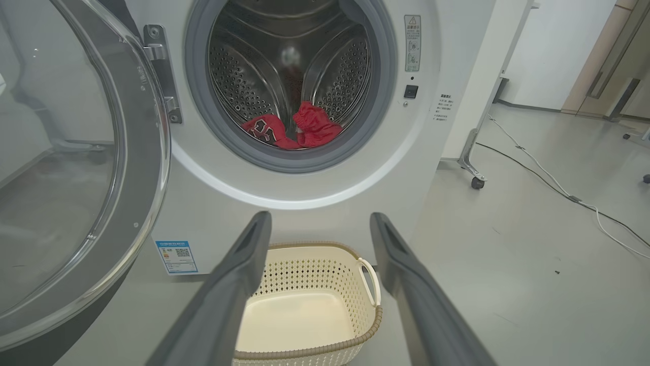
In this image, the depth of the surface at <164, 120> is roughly 0.244 m.
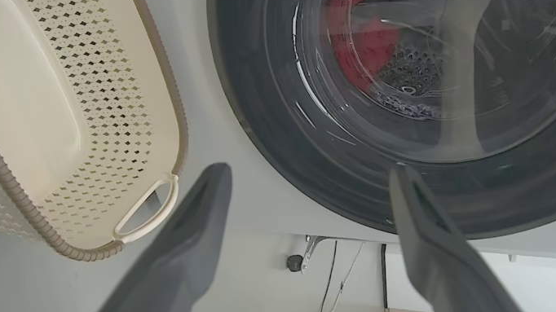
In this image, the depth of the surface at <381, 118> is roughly 0.472 m.
